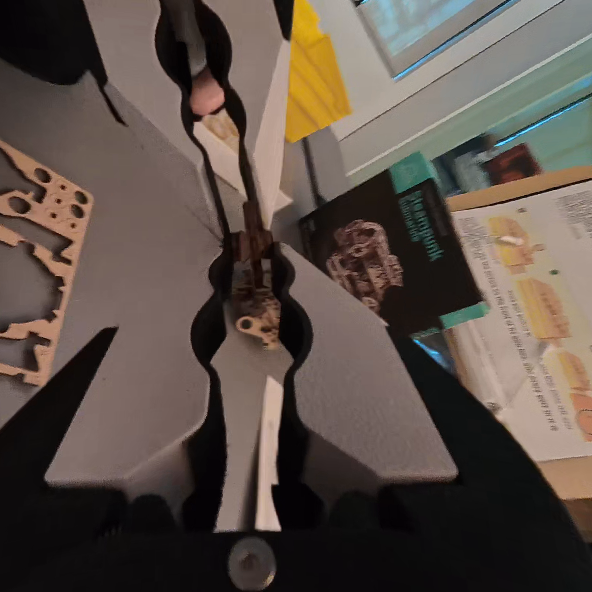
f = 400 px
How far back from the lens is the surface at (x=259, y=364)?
354 millimetres.
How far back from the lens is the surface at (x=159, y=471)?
65 millimetres.
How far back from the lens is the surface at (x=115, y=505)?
60 millimetres.
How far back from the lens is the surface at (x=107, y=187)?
273 millimetres.
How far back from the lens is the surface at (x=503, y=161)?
3658 millimetres.
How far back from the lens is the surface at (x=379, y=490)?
66 millimetres.
